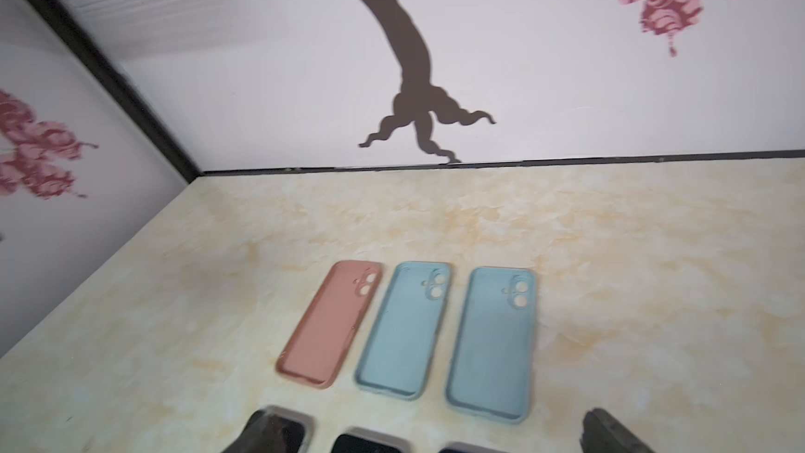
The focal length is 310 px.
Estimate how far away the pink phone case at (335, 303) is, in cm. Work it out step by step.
Actual size ~ 15.3 cm
Edges: (300, 381), (356, 260)
Apparent size = sqrt((356 - 300)**2 + (381 - 260)**2) = 133 px
Distance from the camera = focal length * actual size / apparent size = 310 * 15.3 / 133 = 35.7 cm
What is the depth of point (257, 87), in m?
0.56
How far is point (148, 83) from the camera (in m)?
0.61
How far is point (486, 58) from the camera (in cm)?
44.7
